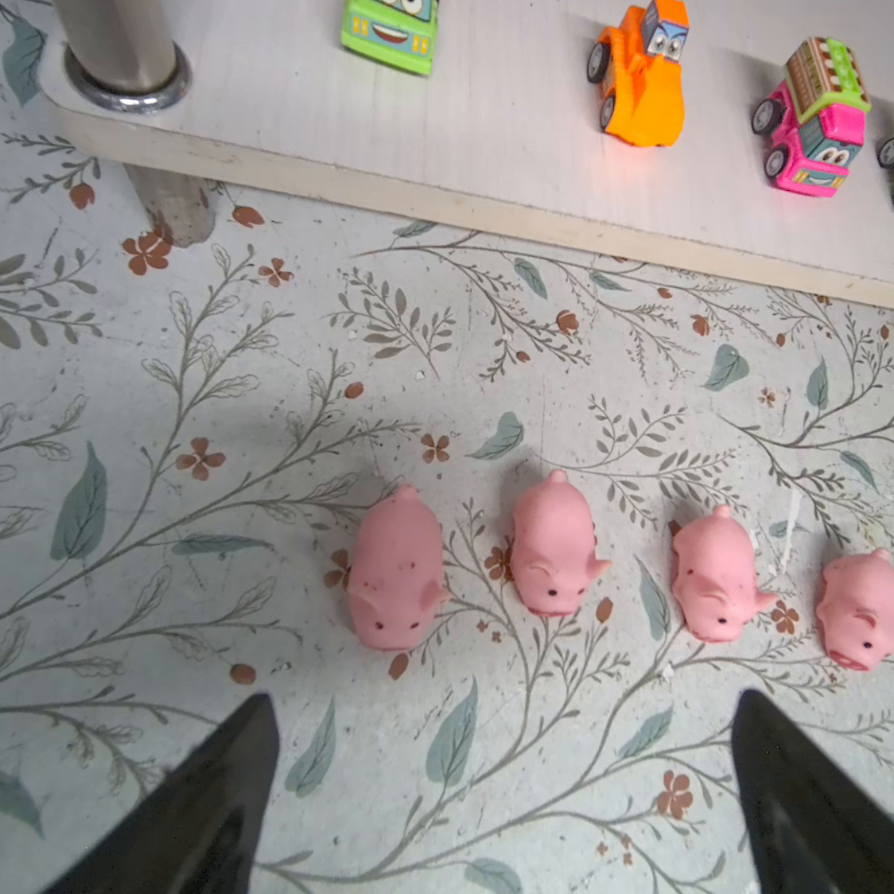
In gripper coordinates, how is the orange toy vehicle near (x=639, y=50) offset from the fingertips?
51 mm to the right, 112 mm up and 166 mm forward
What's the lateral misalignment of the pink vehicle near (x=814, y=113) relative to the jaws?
126 mm to the right
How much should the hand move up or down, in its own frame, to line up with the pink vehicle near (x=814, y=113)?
93 mm up
